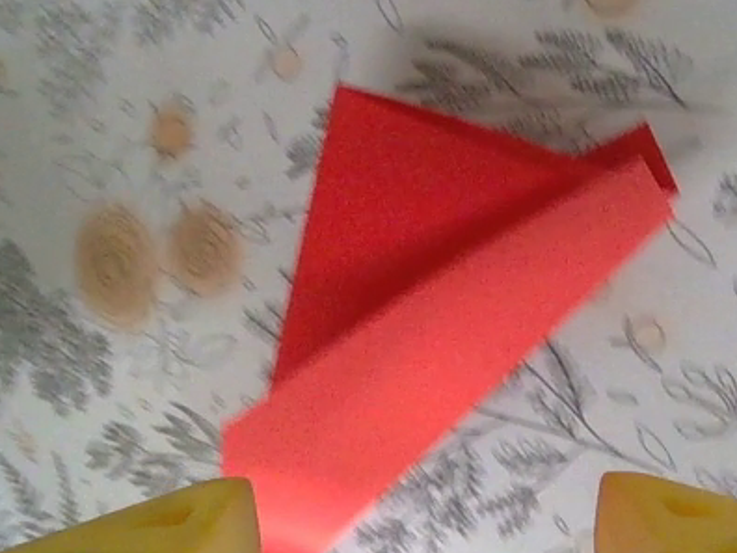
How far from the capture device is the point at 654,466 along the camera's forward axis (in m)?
0.163

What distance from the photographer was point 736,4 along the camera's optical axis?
138 mm

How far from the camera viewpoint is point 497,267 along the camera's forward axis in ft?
0.478

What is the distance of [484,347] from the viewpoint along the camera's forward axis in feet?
0.517

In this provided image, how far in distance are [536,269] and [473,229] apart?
2.0 cm

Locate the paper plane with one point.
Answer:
[451,272]

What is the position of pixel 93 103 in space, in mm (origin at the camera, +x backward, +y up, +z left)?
(-244, 58, 91)

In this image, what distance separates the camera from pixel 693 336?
154mm

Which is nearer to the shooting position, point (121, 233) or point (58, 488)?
point (121, 233)

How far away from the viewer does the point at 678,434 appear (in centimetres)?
15.9

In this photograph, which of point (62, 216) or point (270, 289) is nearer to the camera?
point (270, 289)

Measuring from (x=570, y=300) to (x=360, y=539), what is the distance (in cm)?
10.4

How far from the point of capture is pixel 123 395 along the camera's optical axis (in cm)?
25.8

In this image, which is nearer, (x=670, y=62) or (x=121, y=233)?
(x=670, y=62)

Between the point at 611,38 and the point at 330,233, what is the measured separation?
0.077 meters

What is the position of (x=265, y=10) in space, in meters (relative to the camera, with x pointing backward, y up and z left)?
(-0.200, 0.074, 0.029)

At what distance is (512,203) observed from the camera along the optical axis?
0.152 meters

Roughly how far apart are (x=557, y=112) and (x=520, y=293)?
0.044m
